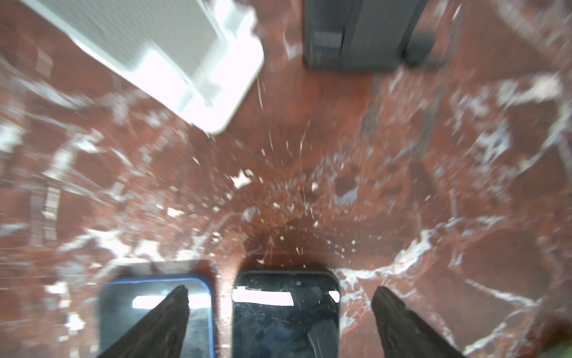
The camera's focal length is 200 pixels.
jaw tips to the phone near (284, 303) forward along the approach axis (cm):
2.4
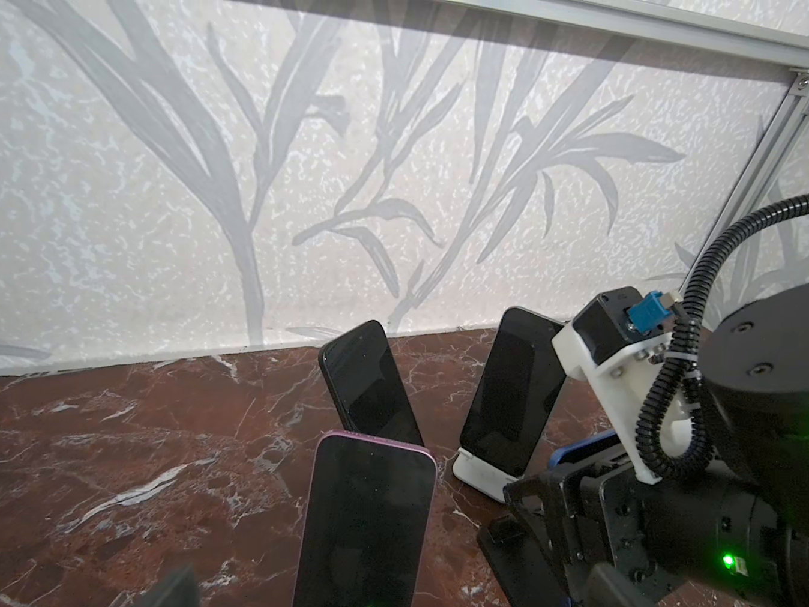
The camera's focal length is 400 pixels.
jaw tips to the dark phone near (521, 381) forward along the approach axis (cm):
26.3
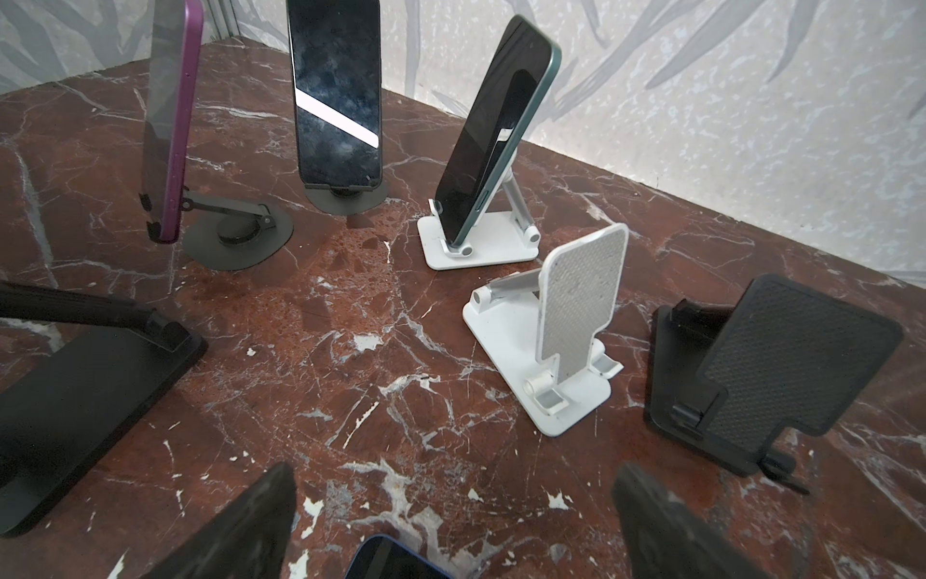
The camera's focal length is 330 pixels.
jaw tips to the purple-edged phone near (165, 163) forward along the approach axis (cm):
15.5
